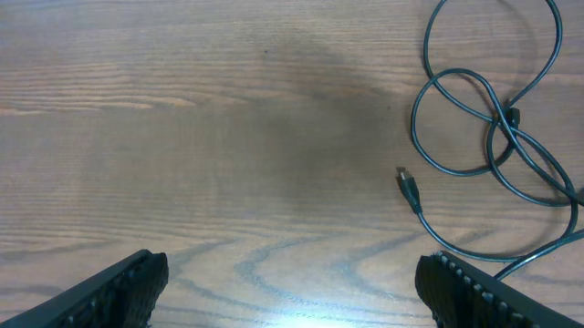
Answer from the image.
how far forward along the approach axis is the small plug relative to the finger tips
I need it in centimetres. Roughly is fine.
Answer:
The gripper's remaining advance to be level with the small plug is 23 centimetres.
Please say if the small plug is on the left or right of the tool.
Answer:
The side of the gripper that the small plug is on is the right.
